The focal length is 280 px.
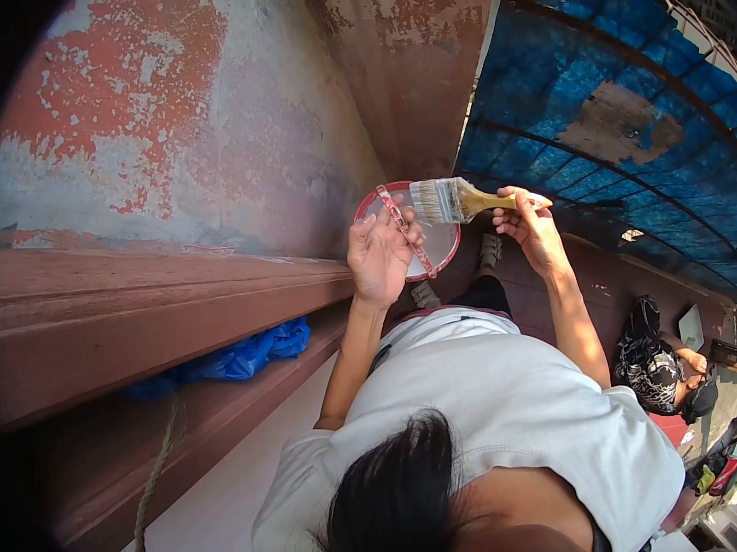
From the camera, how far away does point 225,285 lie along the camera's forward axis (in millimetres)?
164

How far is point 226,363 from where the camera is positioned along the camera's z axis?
7.57 inches

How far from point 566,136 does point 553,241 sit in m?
0.30

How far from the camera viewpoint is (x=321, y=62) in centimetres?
34.9

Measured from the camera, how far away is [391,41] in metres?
0.31

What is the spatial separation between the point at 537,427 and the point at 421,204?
0.35m

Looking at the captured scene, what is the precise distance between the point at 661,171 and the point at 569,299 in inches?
16.66

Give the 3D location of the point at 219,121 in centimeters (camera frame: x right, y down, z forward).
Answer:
(-15.9, -15.6, 23.1)

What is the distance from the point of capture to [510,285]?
4.104 feet

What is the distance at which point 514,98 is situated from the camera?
1.252ft

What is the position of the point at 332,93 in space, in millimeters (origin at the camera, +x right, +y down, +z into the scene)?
(-74, -326, 430)

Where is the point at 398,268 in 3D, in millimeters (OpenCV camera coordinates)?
(37, -9, 355)

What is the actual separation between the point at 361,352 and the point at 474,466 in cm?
22.6

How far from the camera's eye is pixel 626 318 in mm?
1144

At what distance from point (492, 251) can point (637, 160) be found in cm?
88.5

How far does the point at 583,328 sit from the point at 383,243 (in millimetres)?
303

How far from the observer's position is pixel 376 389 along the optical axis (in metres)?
0.25

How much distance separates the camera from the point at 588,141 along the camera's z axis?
0.39 metres
